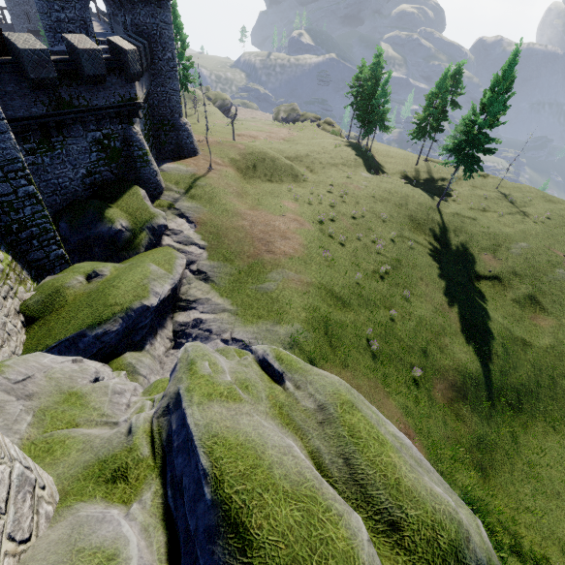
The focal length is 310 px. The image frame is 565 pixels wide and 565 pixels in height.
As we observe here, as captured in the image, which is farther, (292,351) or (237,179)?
(237,179)

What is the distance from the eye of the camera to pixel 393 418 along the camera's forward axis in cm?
1621

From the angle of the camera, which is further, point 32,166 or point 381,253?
point 381,253

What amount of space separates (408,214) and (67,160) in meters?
31.4

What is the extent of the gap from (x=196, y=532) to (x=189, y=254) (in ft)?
67.2

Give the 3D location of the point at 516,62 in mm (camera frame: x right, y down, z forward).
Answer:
(20277, -19067, 27485)

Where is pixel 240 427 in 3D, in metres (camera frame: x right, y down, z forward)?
(-0.54, 1.88, 3.95)

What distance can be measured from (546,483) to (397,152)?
51839 millimetres

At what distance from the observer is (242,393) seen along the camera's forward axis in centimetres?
529

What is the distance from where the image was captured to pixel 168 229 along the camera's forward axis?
2346 centimetres

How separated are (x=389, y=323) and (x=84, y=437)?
19391 millimetres

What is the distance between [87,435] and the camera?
606 centimetres

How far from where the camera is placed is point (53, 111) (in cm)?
1870

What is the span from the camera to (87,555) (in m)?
2.98

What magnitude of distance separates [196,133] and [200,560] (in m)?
51.6

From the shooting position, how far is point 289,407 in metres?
5.13

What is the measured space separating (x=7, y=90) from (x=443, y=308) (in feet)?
103

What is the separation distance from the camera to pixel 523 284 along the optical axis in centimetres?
2954

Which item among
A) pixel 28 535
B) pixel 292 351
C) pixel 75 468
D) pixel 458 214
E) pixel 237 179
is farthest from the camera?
pixel 458 214

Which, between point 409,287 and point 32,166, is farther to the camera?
point 409,287

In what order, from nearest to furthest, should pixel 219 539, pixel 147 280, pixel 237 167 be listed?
pixel 219 539 < pixel 147 280 < pixel 237 167

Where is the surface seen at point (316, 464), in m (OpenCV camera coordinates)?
(0.45, 2.41, 4.04)

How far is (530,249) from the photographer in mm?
32959
